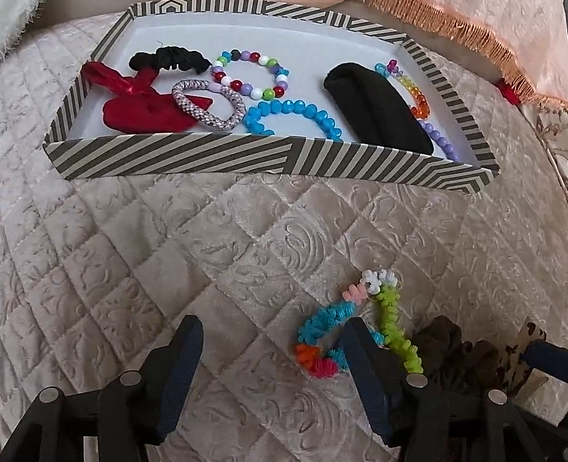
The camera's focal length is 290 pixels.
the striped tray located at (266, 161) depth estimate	17.1 centimeters
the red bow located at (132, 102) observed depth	14.8 centimeters
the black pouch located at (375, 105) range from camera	19.5 centimeters
